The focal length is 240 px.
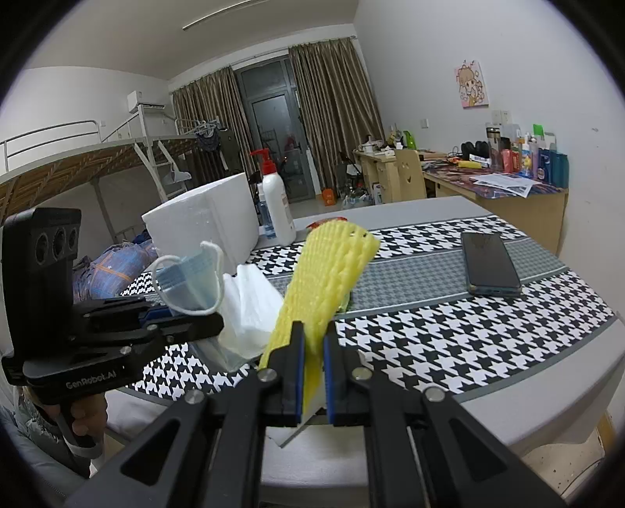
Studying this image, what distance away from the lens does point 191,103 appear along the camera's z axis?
3.06 m

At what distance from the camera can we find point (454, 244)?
0.35 m

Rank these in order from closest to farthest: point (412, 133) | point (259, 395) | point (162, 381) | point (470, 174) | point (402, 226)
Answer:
point (259, 395)
point (162, 381)
point (402, 226)
point (470, 174)
point (412, 133)

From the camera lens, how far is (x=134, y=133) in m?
2.25

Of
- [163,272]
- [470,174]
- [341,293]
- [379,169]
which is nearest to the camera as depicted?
[341,293]

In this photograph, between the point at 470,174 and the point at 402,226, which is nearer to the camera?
the point at 402,226

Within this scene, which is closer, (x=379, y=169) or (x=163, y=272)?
(x=163, y=272)

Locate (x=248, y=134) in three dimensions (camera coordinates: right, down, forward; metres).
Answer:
(-1.052, -2.147, 3.378)

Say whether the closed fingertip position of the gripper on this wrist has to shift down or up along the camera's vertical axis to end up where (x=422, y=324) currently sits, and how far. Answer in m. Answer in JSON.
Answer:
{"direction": "down", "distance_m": 0.024}

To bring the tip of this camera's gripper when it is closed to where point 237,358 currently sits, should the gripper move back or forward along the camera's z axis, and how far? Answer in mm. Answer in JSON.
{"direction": "forward", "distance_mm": 39}

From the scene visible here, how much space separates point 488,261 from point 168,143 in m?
2.94

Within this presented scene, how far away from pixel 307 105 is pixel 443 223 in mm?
3664

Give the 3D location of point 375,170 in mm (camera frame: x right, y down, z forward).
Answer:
(699, -1075, 2483)

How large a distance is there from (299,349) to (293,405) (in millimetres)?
28

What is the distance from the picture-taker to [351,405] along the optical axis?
0.07 metres

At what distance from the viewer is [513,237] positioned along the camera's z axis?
31.7cm

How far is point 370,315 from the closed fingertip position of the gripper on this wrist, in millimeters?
141

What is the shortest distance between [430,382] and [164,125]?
4513 mm

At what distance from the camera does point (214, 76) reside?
282.4 centimetres

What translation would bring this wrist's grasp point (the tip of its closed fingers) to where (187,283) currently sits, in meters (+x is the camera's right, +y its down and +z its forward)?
(-0.079, -0.026, 0.004)

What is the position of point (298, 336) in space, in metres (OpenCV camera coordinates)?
(-0.006, 0.031, 0.103)

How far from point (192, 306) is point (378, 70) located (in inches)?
142.64

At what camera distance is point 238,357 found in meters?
0.17

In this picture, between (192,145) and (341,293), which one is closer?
(341,293)

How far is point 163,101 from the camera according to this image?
9.228ft

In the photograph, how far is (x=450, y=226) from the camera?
40.5 centimetres

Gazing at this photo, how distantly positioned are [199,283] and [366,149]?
282.8cm
